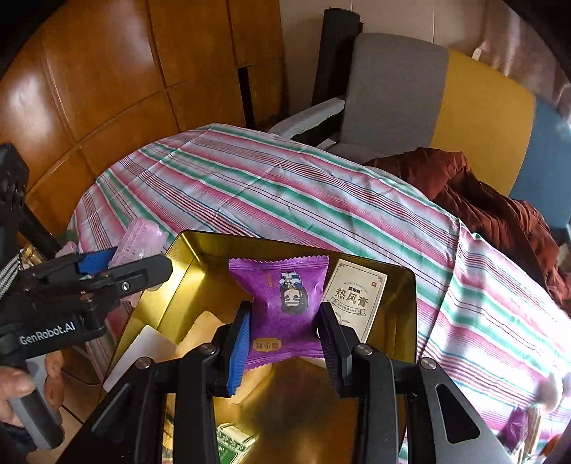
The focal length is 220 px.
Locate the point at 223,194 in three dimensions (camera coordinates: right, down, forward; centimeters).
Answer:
(-10.7, -9.8, 37.0)

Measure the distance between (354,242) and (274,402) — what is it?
217 millimetres

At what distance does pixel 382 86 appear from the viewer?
1.961ft

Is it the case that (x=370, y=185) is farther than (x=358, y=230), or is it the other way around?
(x=370, y=185)

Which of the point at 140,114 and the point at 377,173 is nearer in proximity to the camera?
the point at 377,173

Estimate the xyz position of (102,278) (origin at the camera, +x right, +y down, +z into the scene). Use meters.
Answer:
(-0.095, 0.015, 0.085)

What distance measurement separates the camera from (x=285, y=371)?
0.20 meters

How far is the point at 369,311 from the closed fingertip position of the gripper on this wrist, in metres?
0.09

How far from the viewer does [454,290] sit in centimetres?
22.9

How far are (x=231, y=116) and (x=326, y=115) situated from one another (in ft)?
1.64

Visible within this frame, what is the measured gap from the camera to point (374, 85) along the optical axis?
61.4 centimetres

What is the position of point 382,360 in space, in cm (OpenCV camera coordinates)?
(3.4, 3.9, 6.5)

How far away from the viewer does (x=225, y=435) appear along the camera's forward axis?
13.0 centimetres

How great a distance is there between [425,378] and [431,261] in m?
0.25

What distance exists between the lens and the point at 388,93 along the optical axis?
23.55 inches

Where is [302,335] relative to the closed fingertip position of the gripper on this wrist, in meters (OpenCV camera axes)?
(0.008, 0.008, -0.021)

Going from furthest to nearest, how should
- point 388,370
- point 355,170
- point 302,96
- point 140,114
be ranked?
point 302,96
point 140,114
point 355,170
point 388,370

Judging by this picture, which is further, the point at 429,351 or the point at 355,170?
the point at 355,170

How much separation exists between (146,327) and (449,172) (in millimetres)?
596

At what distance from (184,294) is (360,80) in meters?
0.92

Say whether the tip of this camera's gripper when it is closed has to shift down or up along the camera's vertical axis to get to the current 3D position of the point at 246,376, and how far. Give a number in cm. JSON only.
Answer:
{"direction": "down", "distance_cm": 6.8}

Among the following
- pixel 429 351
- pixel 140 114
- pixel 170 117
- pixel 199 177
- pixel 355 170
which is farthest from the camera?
pixel 170 117

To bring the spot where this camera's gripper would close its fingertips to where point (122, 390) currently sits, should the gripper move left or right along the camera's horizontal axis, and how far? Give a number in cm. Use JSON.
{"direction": "left", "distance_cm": 5.3}

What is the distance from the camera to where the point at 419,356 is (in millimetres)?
186

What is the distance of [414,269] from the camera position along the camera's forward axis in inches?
9.79

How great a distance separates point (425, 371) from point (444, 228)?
317mm

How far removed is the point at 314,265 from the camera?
0.384 ft
